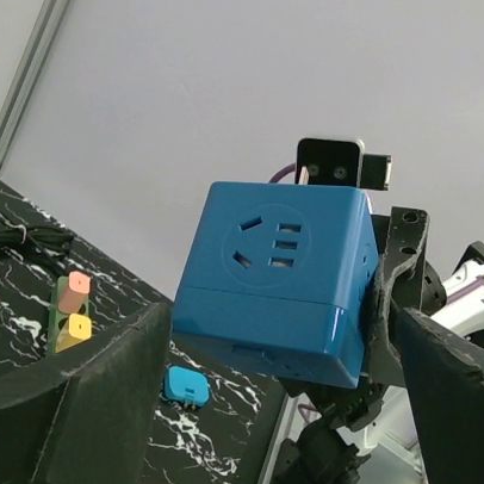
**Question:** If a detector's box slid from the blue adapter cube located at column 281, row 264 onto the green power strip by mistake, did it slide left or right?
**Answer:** Left.

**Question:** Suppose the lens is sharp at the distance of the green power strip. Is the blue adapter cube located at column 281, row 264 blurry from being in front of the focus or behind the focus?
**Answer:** In front of the focus.

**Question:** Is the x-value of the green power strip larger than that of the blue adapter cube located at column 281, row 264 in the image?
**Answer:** No.

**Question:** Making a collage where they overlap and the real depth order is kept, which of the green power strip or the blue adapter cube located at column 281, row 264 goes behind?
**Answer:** The green power strip.

